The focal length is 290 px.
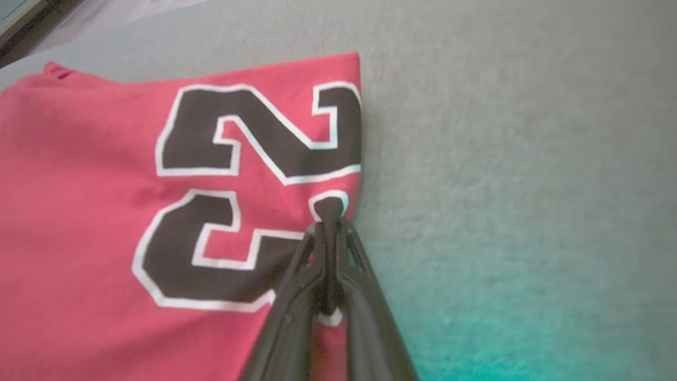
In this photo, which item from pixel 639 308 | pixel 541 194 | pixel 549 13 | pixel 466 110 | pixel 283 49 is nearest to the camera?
pixel 639 308

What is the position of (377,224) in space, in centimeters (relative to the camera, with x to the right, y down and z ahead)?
(1.3, 1.2, 10.1)

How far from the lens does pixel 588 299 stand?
0.078 meters

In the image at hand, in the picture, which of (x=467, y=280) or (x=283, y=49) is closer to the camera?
(x=467, y=280)

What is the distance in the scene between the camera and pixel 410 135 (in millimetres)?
117

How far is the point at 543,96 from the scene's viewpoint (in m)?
0.114

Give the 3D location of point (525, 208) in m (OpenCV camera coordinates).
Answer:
(0.059, 0.006, 0.094)

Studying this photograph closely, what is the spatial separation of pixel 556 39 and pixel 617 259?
0.326 ft

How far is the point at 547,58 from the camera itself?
12.5 centimetres

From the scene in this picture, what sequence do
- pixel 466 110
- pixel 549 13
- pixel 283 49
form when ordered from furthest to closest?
1. pixel 283 49
2. pixel 549 13
3. pixel 466 110

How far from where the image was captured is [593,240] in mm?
85

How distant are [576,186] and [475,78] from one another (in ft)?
0.195

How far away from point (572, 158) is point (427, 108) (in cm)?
5.3

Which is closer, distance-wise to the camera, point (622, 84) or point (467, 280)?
point (467, 280)

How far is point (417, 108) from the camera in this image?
0.124 m

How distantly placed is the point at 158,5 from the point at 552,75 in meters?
1.850

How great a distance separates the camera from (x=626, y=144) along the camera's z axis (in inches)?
3.85

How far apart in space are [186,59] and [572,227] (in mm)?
231

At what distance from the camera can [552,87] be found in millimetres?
116

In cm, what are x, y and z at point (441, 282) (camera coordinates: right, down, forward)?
(3.1, 2.8, 8.8)

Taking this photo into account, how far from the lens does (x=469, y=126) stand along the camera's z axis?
11.4 cm

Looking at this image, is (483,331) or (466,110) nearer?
(483,331)

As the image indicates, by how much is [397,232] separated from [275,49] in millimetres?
137
